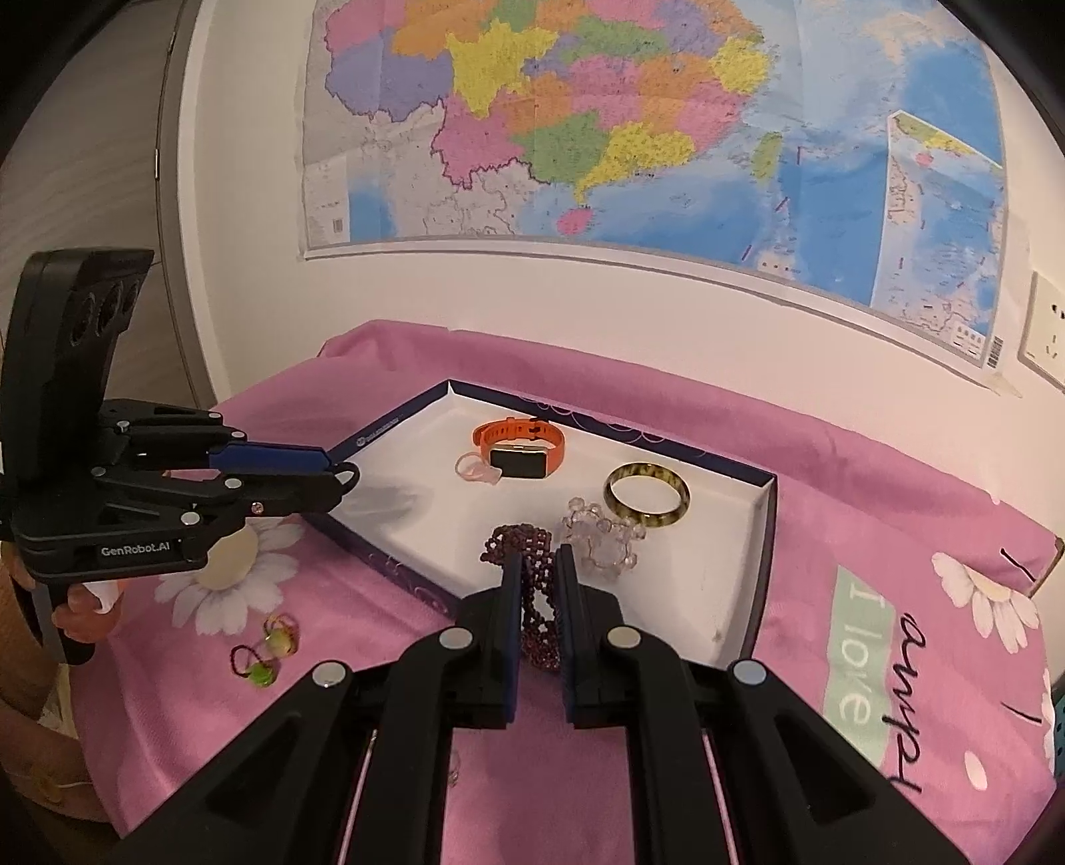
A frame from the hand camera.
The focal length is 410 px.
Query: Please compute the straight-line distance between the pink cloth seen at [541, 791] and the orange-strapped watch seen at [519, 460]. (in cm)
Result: ~21.6 cm.
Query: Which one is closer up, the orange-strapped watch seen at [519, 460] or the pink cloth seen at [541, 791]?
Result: The pink cloth.
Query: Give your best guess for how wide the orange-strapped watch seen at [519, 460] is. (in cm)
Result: ~6.7 cm.
